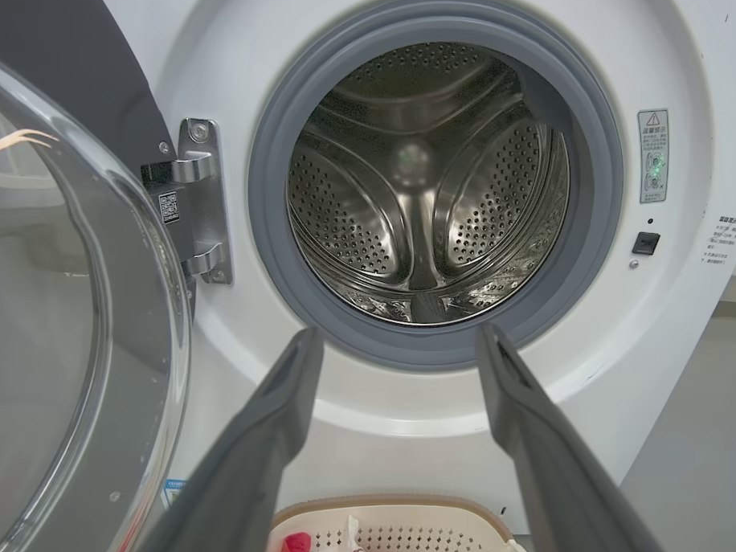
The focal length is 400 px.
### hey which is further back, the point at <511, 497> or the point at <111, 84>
the point at <511, 497>

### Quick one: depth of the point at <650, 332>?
36.2 cm

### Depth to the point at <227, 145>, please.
30.3 cm

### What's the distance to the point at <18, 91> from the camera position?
15.5 cm

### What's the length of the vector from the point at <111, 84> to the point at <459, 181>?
49.8 cm

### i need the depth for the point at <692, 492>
59.1 cm

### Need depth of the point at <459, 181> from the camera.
61.9 cm

